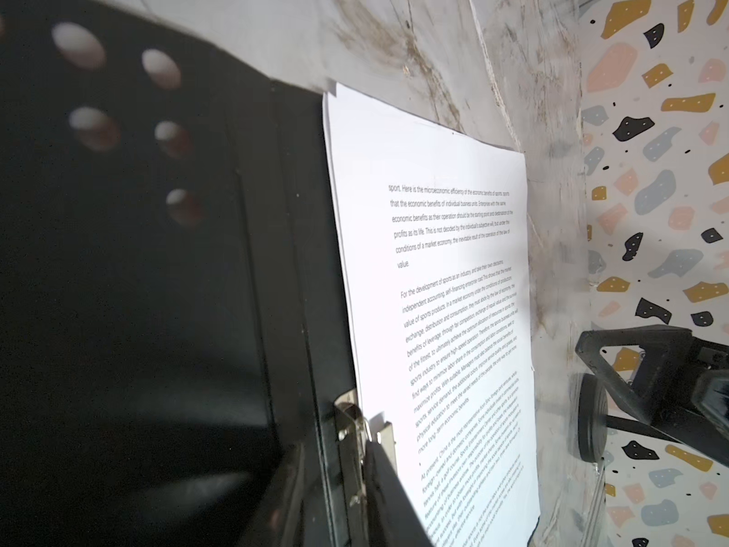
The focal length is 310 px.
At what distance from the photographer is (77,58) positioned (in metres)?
0.059

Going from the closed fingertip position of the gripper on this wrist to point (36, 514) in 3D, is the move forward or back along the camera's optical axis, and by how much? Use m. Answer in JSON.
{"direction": "back", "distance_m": 0.041}

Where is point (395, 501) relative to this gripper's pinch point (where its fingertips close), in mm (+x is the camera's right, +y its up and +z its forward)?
(17, 7, -24)

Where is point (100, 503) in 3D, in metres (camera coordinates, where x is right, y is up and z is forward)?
(-0.056, -0.046, 0.057)

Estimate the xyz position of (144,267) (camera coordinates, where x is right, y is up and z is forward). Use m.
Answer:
(-0.051, 0.001, 0.066)

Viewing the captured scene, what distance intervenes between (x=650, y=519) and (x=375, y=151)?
30.97 inches

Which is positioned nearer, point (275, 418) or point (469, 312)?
point (275, 418)

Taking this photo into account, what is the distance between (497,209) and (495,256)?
33mm

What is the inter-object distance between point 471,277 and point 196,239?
16.6 cm

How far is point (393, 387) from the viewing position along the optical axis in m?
0.135

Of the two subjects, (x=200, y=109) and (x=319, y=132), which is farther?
(x=319, y=132)

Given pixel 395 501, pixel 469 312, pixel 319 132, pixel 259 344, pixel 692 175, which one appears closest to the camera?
pixel 395 501

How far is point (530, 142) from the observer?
305mm

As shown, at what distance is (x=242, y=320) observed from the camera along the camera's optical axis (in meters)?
0.084

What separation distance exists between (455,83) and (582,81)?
1.581 ft

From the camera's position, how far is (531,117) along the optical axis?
1.026ft

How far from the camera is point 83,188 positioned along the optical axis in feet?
0.192

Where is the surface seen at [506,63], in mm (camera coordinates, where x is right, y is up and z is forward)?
(112, 157, 264)

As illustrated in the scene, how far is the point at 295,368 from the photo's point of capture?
0.097 metres

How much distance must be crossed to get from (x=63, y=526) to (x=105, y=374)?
2.8 cm

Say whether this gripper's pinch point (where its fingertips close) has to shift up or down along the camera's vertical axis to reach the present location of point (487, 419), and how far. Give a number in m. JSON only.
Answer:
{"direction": "down", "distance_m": 0.038}

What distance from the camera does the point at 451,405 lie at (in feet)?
0.572

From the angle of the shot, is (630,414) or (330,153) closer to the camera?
(330,153)

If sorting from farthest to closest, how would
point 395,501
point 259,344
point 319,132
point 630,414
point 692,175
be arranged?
point 692,175, point 630,414, point 319,132, point 259,344, point 395,501

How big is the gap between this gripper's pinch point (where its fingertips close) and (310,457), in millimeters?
12

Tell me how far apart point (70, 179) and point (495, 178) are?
23.9 centimetres

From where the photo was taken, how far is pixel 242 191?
86 mm
